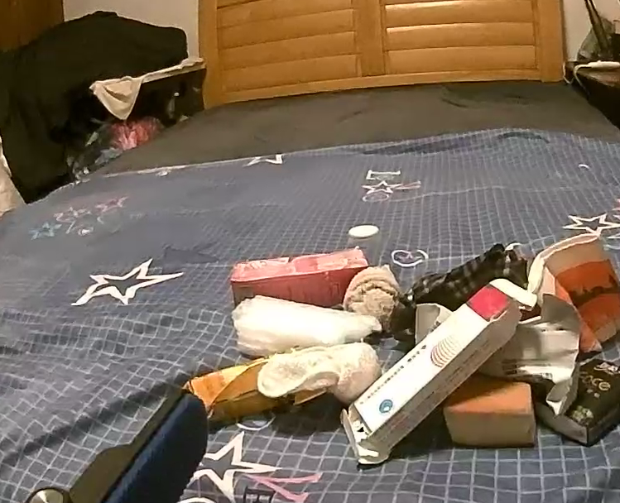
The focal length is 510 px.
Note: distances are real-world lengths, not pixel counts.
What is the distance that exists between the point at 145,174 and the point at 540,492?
1141mm

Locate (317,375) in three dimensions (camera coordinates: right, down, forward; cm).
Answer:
(0.3, 7.8, 31.4)

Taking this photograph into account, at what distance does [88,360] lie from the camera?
44.2 cm

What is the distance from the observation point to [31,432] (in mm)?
330

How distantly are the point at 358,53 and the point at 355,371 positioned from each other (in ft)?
6.011

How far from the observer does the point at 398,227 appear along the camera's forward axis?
64.5 cm

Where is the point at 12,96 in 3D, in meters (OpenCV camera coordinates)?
(-1.168, -0.568, 1.628)

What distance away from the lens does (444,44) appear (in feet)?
5.971

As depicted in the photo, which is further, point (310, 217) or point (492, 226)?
point (310, 217)

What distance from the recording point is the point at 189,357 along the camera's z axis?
16.45 inches

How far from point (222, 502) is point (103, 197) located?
0.936 metres

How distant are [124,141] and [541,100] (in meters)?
1.442

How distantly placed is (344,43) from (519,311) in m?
1.875

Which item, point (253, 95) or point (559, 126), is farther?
point (253, 95)

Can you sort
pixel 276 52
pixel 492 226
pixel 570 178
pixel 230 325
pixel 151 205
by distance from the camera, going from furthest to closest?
pixel 276 52 → pixel 151 205 → pixel 570 178 → pixel 492 226 → pixel 230 325

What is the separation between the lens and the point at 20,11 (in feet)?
6.342

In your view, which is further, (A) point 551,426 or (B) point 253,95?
(B) point 253,95

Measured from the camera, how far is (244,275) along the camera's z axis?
0.475 meters

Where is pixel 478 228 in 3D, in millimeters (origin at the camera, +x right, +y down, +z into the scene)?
(206, -28, 596)

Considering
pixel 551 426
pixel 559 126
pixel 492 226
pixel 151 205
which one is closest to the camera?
pixel 551 426

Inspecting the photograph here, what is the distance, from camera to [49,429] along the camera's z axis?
0.332 metres

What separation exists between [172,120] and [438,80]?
106.4cm

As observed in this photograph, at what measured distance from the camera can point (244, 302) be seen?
438 mm
